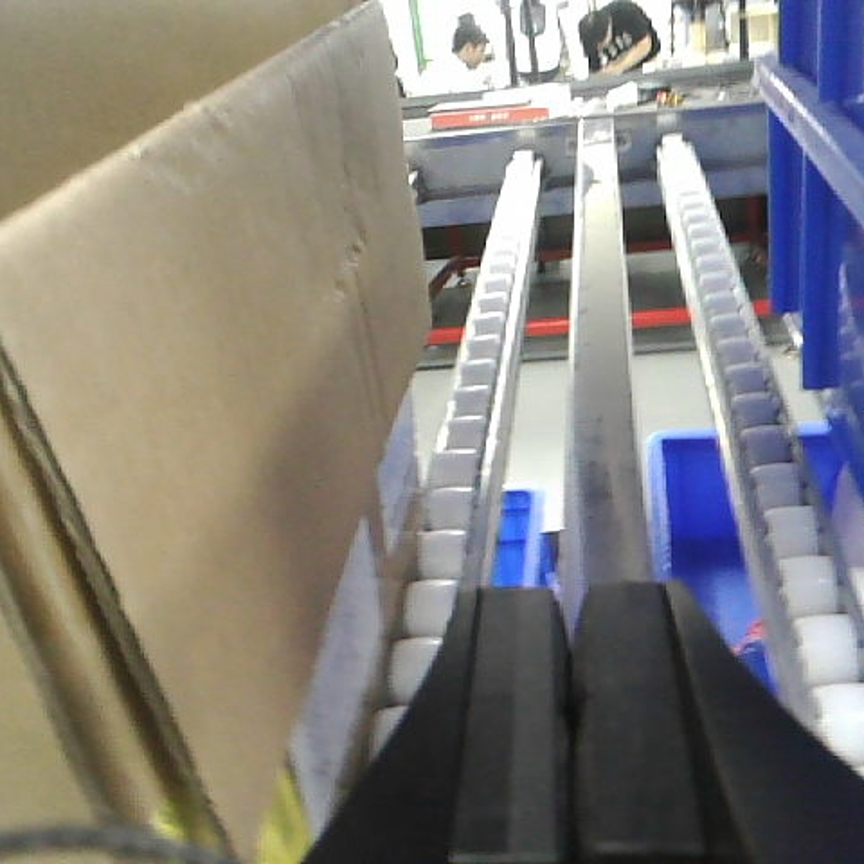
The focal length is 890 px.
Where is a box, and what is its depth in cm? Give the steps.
Position in the image: (206, 310)
Edge pixels: (206, 98), (206, 803)
Size in pixels = 803 - 98 = 705 px
Actual size ≈ 15.2 cm
Depth = focal length · actual size / size in pixels = 890 · 15.2 / 705 = 19.2 cm
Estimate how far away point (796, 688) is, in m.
0.360
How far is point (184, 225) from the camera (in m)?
0.180
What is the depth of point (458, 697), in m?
0.087
